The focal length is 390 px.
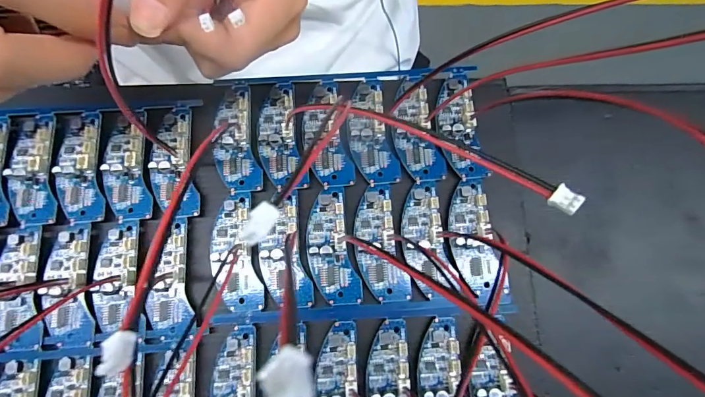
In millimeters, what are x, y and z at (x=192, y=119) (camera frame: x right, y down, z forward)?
(-94, -46, 229)

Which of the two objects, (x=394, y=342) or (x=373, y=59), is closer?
(x=394, y=342)

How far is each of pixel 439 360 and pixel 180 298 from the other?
0.139 m

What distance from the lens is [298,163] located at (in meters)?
0.224

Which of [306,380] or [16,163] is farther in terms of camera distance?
[16,163]

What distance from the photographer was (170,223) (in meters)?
0.215

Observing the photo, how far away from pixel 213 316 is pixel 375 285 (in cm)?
8.6

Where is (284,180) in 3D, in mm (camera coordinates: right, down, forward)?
(-38, -10, 221)

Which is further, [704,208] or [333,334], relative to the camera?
[704,208]

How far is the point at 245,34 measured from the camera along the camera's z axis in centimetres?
17.2

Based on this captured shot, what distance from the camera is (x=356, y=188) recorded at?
220 millimetres

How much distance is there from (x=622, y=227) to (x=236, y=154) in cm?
22.7

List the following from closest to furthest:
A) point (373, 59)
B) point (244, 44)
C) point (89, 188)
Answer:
point (244, 44), point (89, 188), point (373, 59)

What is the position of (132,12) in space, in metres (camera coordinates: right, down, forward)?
(-0.089, -0.075, 0.160)

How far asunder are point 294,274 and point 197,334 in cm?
5.7

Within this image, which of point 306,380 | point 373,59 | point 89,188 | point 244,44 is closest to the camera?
point 244,44

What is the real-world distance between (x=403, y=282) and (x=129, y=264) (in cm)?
14.6

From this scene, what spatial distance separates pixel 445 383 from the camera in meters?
0.197

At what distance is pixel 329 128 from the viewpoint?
223 millimetres

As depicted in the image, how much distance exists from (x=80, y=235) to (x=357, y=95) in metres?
0.172

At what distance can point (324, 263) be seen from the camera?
0.692 feet

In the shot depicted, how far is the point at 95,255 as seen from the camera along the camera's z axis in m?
0.211

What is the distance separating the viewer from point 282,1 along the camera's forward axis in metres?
0.178
